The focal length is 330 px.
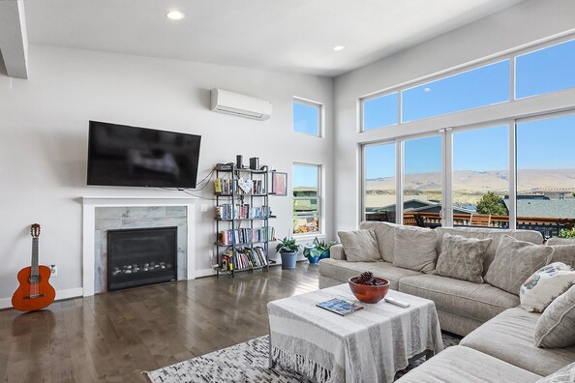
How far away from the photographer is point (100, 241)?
4312mm

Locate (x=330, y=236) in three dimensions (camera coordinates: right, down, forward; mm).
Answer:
(873, 911, 6672)

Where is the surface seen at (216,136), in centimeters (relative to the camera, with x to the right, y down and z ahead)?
(-113, -87, 529)

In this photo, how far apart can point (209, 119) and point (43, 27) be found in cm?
223

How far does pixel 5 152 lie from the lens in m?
3.81

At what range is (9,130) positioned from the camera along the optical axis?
3834 mm

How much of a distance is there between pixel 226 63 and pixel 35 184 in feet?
10.1

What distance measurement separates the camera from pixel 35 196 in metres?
3.95

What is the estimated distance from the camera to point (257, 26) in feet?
13.2

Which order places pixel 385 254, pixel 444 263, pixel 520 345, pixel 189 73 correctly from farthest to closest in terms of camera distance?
pixel 189 73
pixel 385 254
pixel 444 263
pixel 520 345

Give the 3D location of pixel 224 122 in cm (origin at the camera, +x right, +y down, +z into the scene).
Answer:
(-102, -112, 538)

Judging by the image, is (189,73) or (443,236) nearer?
(443,236)

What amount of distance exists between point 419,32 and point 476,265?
11.0ft

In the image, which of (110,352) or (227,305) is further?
(227,305)

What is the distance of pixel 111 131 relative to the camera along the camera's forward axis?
4185 mm

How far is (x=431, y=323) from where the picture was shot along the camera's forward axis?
7.69 feet

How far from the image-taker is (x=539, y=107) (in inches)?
155

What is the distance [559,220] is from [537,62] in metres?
1.95

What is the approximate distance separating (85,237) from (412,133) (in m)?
4.95

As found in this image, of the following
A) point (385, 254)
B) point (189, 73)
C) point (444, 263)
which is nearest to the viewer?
point (444, 263)

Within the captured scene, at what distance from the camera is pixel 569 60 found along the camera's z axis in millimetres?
3811

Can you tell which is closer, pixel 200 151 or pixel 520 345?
pixel 520 345

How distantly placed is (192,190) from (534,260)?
4.25 m
